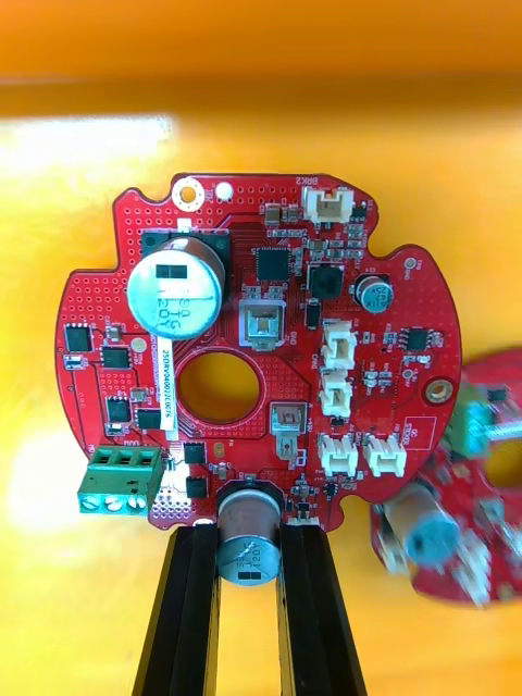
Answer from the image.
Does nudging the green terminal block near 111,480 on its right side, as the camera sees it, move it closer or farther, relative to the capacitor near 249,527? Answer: farther
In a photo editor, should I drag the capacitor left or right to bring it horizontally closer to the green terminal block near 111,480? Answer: left
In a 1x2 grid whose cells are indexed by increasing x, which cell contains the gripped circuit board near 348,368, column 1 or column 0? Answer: column 1
